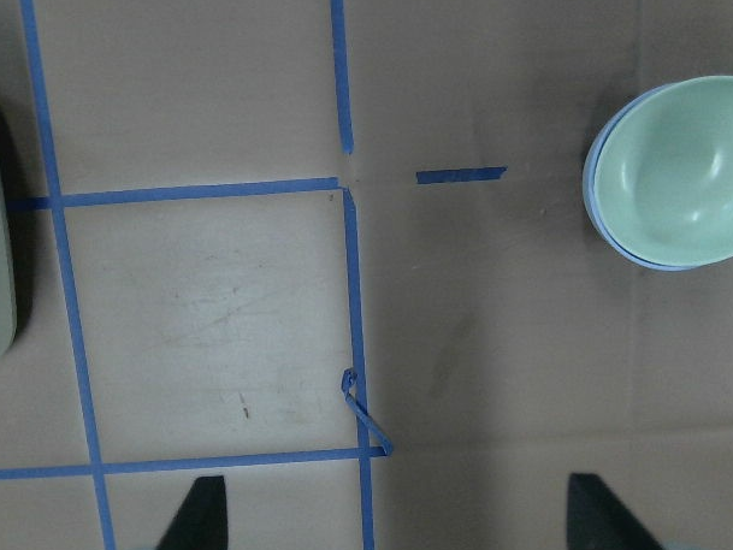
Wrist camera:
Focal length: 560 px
Question: For the next grasp on the green bowl seen at (677, 183), shift left or shift right?
Answer: right

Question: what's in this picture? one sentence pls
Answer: A grey-brown surface marked with a grid of blue tape, with a pale green bowl stacked in a blue one at the right, part of a pale object at the left edge, and dark gripper fingertips at the bottom.

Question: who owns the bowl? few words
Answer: Can't tell from the photo.

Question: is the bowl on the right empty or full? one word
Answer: Empty

